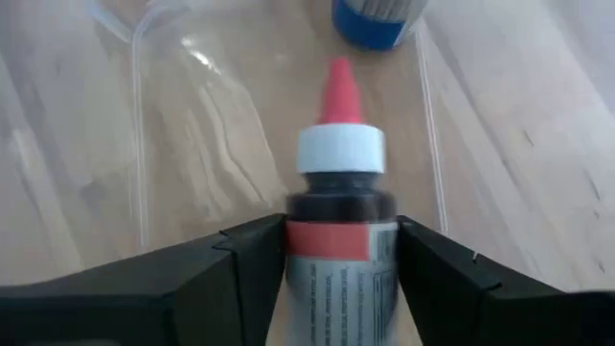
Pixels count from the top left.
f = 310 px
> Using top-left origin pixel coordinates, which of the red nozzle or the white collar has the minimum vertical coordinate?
the red nozzle
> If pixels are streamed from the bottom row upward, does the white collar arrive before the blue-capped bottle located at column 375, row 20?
yes
